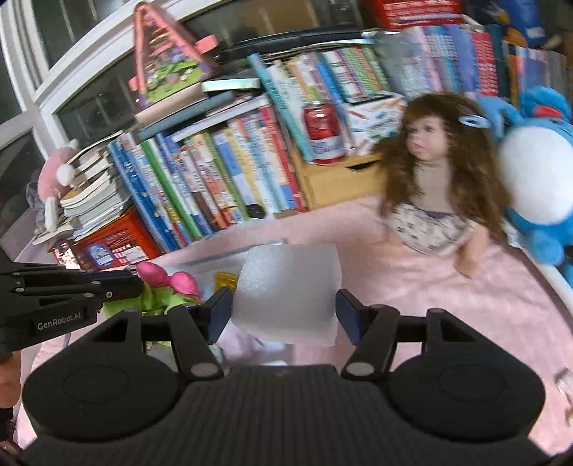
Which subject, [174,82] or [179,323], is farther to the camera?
[174,82]

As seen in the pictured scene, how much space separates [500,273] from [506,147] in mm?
177

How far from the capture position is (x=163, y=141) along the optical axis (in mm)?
476

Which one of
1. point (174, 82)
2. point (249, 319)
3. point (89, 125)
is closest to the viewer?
point (249, 319)

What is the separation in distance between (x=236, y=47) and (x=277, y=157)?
245 millimetres

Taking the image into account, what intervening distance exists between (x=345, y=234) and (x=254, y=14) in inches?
23.62

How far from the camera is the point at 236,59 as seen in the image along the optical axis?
444mm

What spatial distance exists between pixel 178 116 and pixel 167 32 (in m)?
0.21

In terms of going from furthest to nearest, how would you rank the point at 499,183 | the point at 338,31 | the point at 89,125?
the point at 89,125 > the point at 338,31 > the point at 499,183

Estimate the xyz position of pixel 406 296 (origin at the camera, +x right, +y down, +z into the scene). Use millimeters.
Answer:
(160, 85, 323)

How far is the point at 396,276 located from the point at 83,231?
67.3cm

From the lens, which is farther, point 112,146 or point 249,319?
point 112,146

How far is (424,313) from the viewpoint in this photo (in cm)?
29.5

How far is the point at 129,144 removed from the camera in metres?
0.45

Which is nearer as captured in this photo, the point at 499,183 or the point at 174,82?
the point at 499,183

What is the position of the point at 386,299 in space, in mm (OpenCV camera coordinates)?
(132, 89, 332)

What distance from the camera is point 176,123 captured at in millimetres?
460

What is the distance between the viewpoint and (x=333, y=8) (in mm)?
517

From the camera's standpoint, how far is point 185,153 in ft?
1.64

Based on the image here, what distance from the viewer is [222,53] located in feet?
1.44

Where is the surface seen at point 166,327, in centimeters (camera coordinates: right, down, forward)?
(-4.1, 3.2, 8.1)

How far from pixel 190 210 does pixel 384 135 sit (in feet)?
1.45

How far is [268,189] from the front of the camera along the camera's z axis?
0.57 meters
